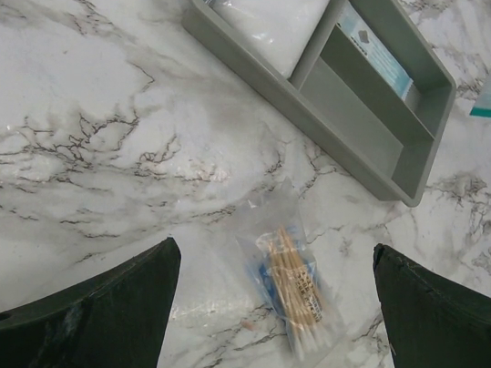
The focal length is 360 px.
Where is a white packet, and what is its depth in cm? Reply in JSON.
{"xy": [276, 17], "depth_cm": 23.1}
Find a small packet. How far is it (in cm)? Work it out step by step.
Position in the image: (280, 261)
Endpoints: (257, 195), (319, 361)
Span in the image = √((319 - 257)² + (361 - 195)²) = 177 px
Physical span ≈ 13.1 cm
Distance from the camera = focal length · physical span / span in the image = 360 · 13.1 / 177 = 26.6 cm
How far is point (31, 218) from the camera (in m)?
0.18
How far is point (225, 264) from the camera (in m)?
0.24
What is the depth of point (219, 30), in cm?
20.4
